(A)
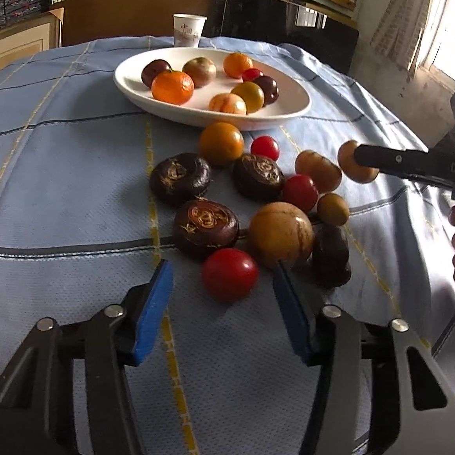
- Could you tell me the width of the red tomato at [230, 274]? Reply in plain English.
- roughly 29 millimetres
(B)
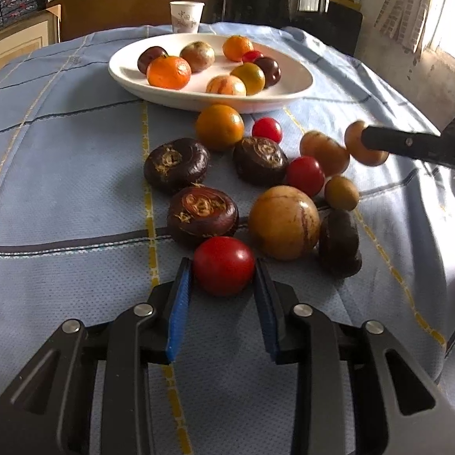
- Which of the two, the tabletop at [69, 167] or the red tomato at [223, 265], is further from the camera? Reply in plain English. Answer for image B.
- The tabletop sits farther back.
